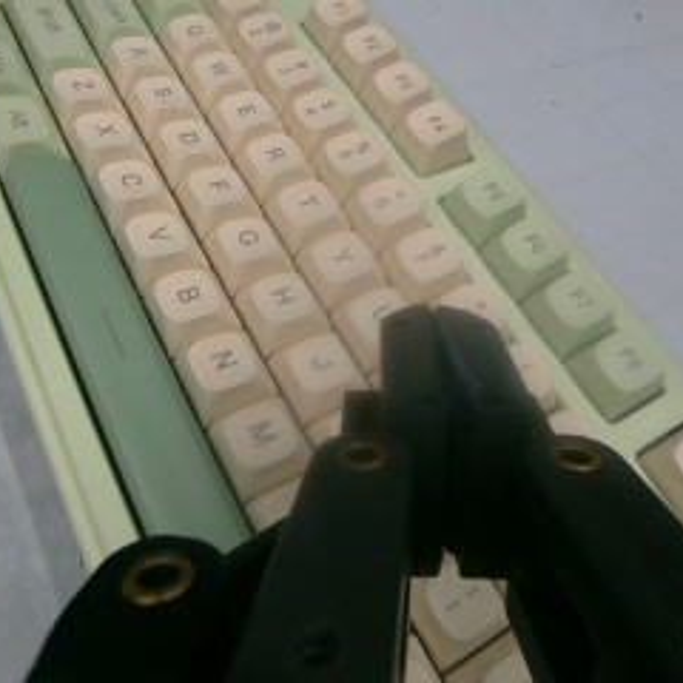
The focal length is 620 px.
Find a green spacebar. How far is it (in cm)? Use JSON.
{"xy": [186, 505], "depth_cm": 11.8}
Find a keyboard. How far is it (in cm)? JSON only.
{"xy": [234, 189], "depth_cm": 15.9}
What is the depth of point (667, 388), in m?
0.15
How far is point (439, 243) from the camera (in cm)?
15.7
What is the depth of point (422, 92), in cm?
18.1
